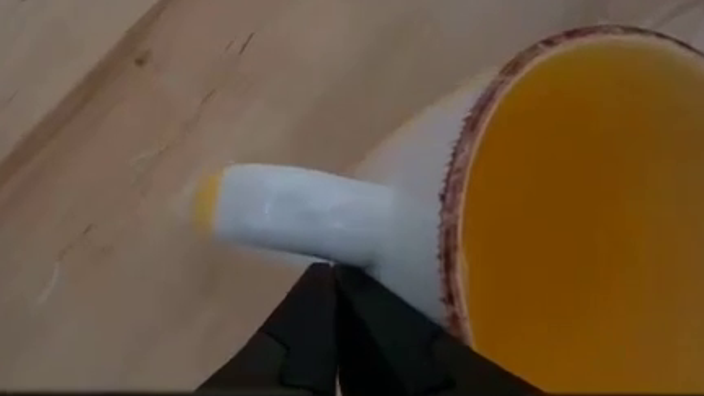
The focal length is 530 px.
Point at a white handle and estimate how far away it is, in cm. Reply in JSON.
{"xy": [310, 212], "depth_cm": 9.6}
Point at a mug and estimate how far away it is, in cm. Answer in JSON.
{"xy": [574, 212], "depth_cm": 12.2}
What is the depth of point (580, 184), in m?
0.121
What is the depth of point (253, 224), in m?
0.097
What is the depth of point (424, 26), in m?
0.208
